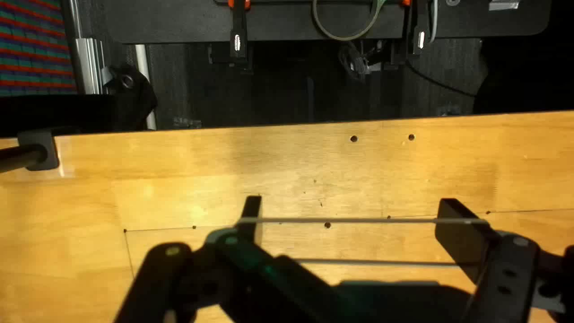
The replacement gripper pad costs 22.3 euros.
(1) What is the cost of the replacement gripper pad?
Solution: The replacement gripper pad costs 22.3 euros.
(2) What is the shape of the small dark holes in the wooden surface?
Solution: Round.
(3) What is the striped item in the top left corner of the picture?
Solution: A dark fabric with coloured stripes.
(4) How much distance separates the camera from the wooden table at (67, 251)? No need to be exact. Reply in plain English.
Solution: I'd estimate 19 in.
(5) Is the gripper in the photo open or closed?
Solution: The gripper is open.
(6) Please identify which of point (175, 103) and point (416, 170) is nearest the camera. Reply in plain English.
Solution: point (416, 170)
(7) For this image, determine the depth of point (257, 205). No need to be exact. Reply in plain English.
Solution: Looks like 6 in.
